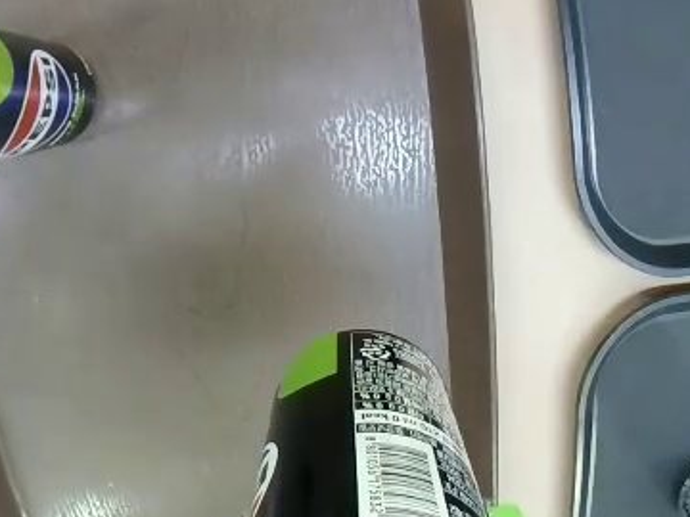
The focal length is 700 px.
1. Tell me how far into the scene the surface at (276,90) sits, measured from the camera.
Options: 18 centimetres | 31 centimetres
31 centimetres
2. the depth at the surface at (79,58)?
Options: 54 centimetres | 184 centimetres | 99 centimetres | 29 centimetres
29 centimetres
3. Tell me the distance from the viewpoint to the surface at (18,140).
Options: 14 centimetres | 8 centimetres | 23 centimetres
23 centimetres
